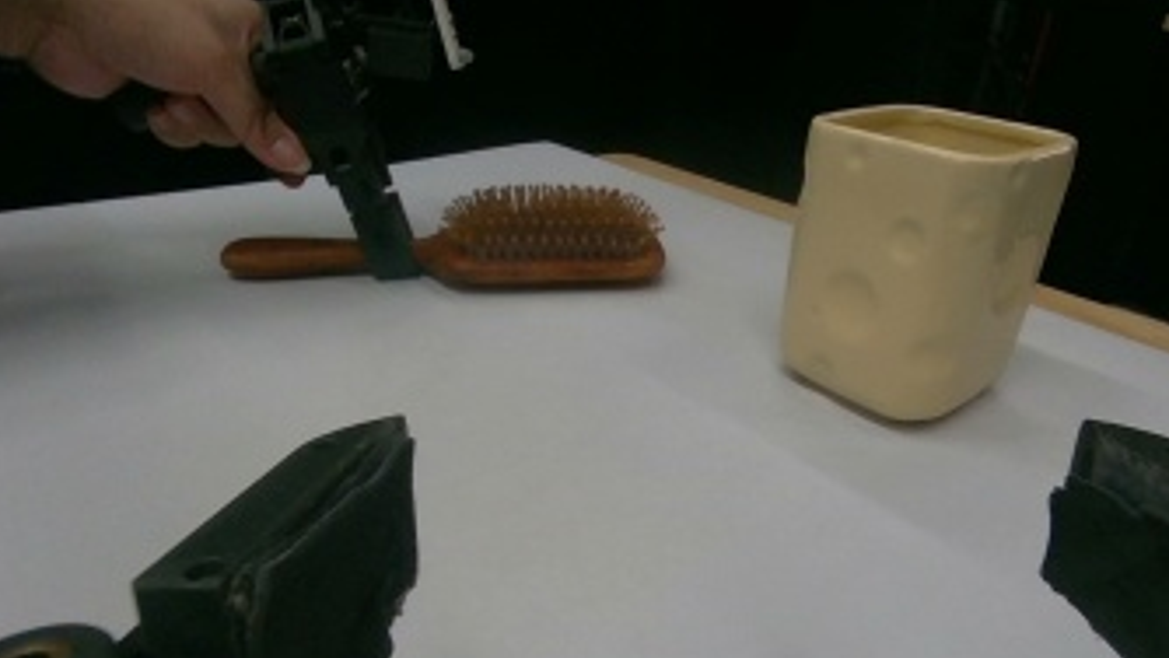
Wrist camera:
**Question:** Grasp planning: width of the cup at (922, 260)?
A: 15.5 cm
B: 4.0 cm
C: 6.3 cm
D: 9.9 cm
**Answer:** D

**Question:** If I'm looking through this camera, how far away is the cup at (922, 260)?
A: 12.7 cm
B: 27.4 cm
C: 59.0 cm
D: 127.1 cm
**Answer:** B

